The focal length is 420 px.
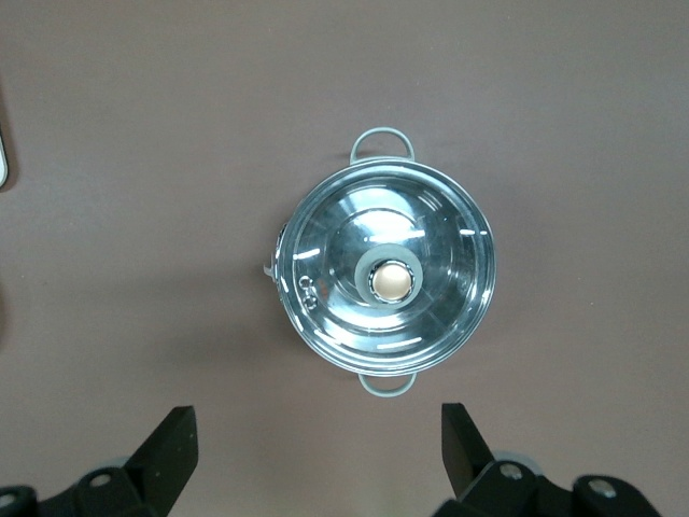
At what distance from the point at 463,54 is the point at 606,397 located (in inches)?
21.29

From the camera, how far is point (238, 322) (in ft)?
1.97

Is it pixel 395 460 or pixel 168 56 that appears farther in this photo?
pixel 395 460

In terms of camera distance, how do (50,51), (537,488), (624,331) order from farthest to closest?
(624,331) → (50,51) → (537,488)

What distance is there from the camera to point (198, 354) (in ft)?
1.99

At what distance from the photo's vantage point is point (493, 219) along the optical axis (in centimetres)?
58.2

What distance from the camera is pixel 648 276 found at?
59.4cm

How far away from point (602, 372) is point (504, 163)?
1.133 ft

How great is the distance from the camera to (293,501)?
2.113ft

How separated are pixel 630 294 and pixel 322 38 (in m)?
0.56

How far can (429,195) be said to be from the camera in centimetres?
48.9

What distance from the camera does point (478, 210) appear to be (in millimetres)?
454

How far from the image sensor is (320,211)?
0.49 m

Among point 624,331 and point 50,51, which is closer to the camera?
point 50,51

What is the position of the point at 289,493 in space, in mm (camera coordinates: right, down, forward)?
(-90, 362, 642)

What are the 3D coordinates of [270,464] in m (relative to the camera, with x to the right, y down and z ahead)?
(-0.117, 0.313, 0.634)

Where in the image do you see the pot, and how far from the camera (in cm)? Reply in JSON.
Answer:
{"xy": [388, 279], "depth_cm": 40.7}

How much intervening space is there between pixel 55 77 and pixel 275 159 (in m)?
0.31
